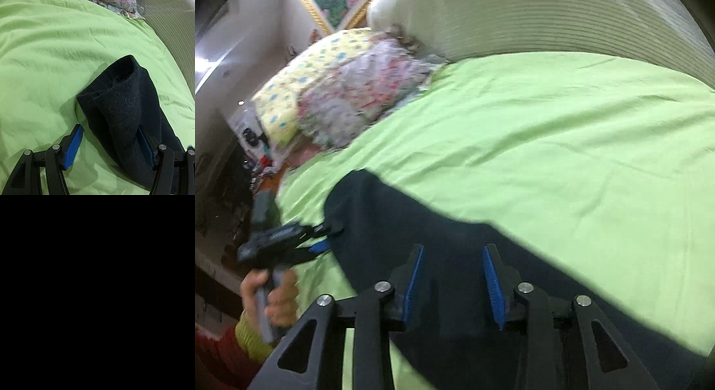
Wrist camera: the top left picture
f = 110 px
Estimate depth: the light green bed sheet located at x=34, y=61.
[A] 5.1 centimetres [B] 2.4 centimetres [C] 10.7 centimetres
[C] 10.7 centimetres
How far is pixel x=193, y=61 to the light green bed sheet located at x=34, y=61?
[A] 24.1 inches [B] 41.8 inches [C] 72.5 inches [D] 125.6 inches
[A] 24.1 inches
